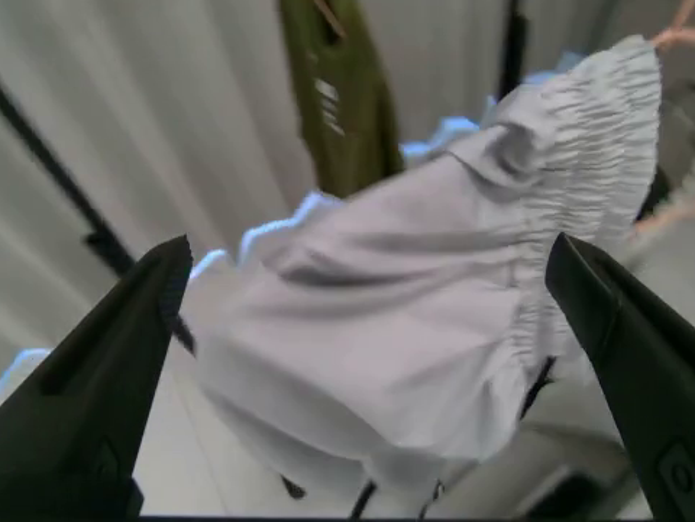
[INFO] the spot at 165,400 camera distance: 4 ft
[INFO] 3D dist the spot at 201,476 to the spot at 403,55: 4 ft
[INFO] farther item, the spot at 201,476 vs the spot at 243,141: the spot at 243,141
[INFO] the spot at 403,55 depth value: 5 ft
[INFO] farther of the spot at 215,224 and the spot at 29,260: the spot at 215,224
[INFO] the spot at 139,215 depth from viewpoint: 4 ft
